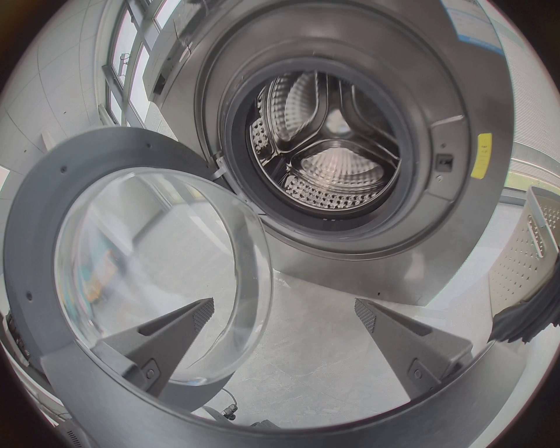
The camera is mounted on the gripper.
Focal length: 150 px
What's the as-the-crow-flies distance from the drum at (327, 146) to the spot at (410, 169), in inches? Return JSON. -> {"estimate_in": 14.1}
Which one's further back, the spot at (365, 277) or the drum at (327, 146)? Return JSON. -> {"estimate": "drum at (327, 146)"}
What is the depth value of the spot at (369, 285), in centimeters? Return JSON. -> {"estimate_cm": 36.9}
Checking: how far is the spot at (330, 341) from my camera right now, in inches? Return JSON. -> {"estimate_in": 15.2}
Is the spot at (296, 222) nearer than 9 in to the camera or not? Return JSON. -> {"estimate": false}
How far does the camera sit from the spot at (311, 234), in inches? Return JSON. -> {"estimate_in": 13.1}
